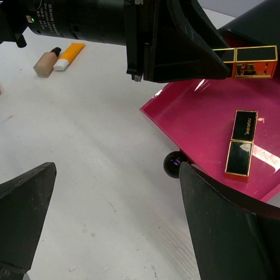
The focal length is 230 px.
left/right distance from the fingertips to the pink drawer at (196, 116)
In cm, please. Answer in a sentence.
The sideways correction needed to align the end effector with the pink drawer at (196, 116) is 9.3 cm to the right.
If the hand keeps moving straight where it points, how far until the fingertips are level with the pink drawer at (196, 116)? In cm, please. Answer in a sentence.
Ignoring sideways offset, the pink drawer at (196, 116) is ahead of the fingertips along the approach axis by 12.4 cm.
